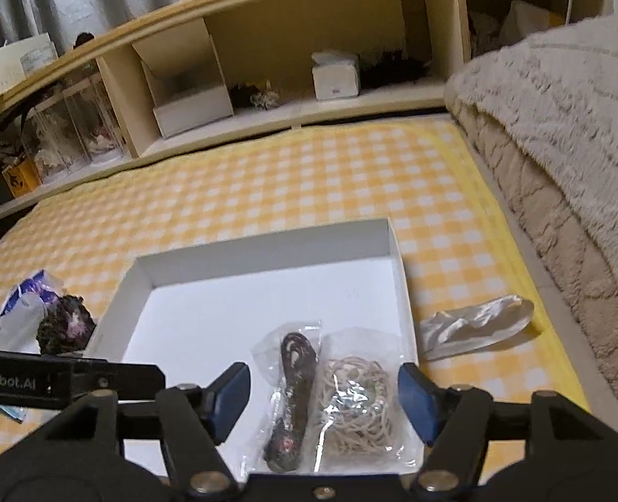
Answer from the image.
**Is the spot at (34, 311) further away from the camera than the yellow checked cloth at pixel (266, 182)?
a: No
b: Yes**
a: No

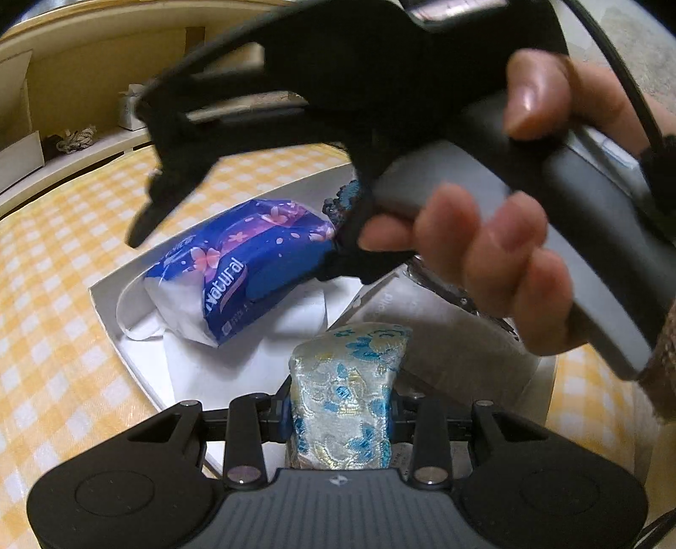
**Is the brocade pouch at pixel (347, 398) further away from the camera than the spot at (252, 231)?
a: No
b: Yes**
a: No

